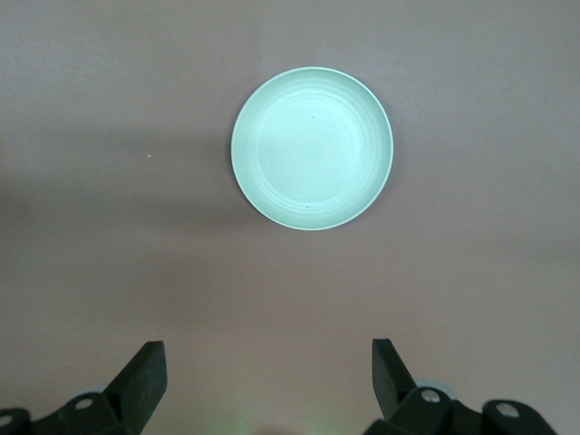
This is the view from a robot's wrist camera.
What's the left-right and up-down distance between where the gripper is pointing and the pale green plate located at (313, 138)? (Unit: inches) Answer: right by 1.7 in and up by 5.3 in
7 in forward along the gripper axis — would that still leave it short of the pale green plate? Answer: yes
